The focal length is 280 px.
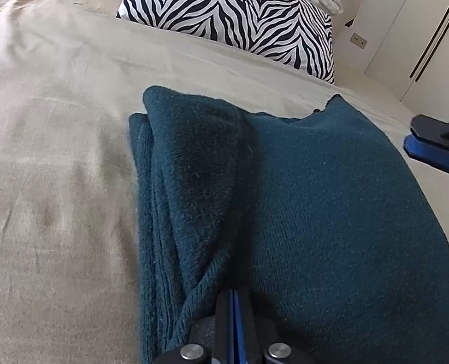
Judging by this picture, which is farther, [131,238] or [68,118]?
[68,118]

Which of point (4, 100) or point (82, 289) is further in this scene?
point (4, 100)

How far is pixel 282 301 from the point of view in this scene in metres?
0.121

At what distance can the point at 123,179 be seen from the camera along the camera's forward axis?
0.513ft

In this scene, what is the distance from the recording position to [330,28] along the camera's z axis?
0.748 metres

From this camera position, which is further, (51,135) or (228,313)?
(51,135)

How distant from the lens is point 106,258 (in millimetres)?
115

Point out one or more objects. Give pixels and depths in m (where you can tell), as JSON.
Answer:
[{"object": "dark teal knit garment", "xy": [315, 217]}, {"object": "zebra-striped pillow", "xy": [233, 5], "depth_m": 0.594}]

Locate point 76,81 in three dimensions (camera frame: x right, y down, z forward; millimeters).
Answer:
(-140, -101, 231)

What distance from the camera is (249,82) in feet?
1.244

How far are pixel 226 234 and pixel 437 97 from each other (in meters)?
2.212

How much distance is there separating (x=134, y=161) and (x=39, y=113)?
0.302 ft

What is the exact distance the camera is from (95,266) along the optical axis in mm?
109

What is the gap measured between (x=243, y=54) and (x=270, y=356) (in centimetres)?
57.8

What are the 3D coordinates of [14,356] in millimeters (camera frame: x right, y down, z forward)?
(-77, 59, 66)

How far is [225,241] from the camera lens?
12.7 cm

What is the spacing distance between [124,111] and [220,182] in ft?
0.385

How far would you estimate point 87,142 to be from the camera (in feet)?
0.556
